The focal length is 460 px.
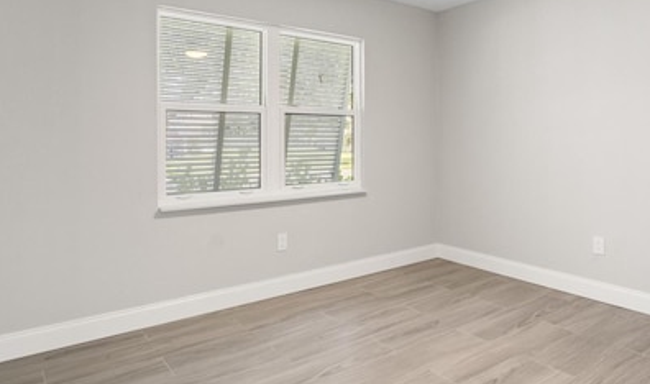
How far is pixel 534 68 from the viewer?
12.1ft

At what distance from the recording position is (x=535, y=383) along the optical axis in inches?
88.2

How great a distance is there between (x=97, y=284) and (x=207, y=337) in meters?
0.77

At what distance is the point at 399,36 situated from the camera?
4.38 m

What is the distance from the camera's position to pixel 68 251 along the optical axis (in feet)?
10.0

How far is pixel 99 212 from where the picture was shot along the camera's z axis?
3132 mm

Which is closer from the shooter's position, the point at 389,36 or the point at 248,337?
the point at 248,337

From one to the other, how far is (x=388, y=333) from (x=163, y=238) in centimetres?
167

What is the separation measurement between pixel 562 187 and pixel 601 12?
1408mm

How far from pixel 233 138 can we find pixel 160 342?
151cm

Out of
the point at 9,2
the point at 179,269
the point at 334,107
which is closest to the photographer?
the point at 9,2

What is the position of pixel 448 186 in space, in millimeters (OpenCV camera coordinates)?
(1308, -61, 4620)

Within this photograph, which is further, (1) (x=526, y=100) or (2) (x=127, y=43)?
(1) (x=526, y=100)

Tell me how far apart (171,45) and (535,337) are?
3174mm

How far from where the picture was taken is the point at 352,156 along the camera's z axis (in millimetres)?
4309

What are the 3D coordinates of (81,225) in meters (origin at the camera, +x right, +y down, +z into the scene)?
(-1.48, 0.20, 3.08)

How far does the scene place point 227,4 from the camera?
11.4ft

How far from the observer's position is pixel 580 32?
131 inches

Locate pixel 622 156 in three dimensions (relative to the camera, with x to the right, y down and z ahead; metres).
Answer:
(2.24, -0.26, 3.13)

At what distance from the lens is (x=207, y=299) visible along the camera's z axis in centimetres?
349

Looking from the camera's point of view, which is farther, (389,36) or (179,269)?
(389,36)

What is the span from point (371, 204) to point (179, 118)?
183 centimetres

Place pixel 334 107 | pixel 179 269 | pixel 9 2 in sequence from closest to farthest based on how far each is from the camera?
1. pixel 9 2
2. pixel 179 269
3. pixel 334 107
